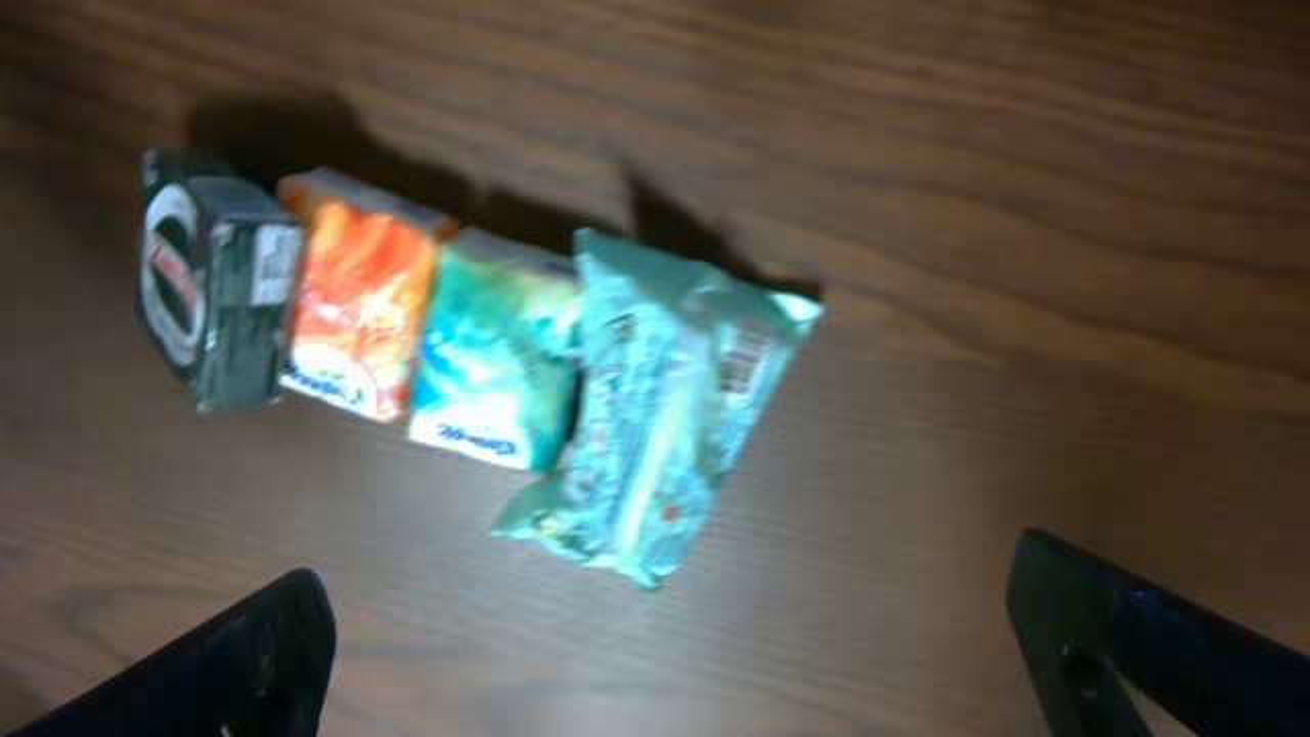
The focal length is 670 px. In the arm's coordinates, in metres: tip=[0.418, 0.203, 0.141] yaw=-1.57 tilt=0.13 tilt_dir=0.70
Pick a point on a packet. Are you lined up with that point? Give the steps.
Packet: at (692, 336)
Where the gripper would land: (683, 359)
Offset right in the picture ~ 0.003 m
Offset up in the picture ~ 0.006 m
Picture right, in the arm's axes = (cos(yaw), sin(yaw)) = (cos(-1.57), sin(-1.57)) = (0.001, -1.000)
Picture up, in the arm's axes = (-sin(yaw), cos(yaw)) = (1.000, 0.001)
Move = offset right * picture right + offset up * picture up = 0.003 * (0.001, -1.000) + 0.006 * (1.000, 0.001) = (0.006, -0.003) m
Goal = tip + move = (0.418, 0.203) + (0.006, -0.003) = (0.424, 0.200) m
Distance to move = sqrt(0.006**2 + (-0.003)**2) = 0.007 m
Lined up (within 0.02 m)? 0.007 < 0.02, so yes
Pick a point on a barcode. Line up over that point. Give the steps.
Barcode: at (744, 359)
Where the gripper would land: (683, 359)
Offset right in the picture ~ 0.019 m
Offset up in the picture ~ -0.004 m
Picture right, in the arm's axes = (cos(yaw), sin(yaw)) = (cos(-1.57), sin(-1.57)) = (0.001, -1.000)
Picture up, in the arm's axes = (-sin(yaw), cos(yaw)) = (1.000, 0.001)
Move = offset right * picture right + offset up * picture up = 0.019 * (0.001, -1.000) + (-0.004) * (1.000, 0.001) = (-0.004, -0.019) m
Goal = tip + move = (0.418, 0.203) + (-0.004, -0.019) = (0.414, 0.184) m
Distance to move = sqrt((-0.004)**2 + (-0.019)**2) = 0.019 m
Already lined up (within 0.02 m)? 0.019 < 0.02, so yes
